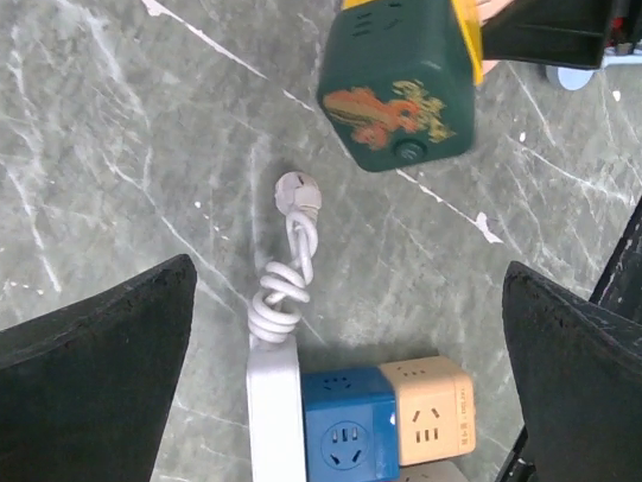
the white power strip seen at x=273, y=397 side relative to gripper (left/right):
Left.
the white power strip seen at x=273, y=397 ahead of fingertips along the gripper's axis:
0.02 m.
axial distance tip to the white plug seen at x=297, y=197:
0.13 m.
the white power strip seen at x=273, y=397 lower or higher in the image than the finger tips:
Lower.
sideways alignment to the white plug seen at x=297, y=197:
0.04 m left.
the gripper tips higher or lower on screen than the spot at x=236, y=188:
Lower.
